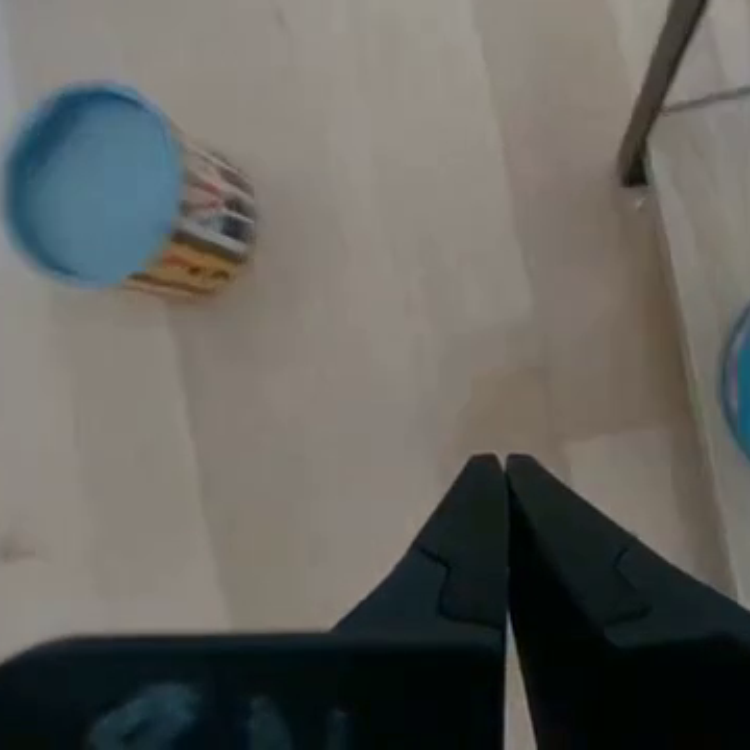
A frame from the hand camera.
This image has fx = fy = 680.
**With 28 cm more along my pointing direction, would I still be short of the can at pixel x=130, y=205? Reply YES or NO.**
NO

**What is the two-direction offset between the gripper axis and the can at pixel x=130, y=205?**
left by 10.9 cm, then up by 3.0 cm

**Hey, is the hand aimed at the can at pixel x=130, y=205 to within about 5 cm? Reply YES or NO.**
NO

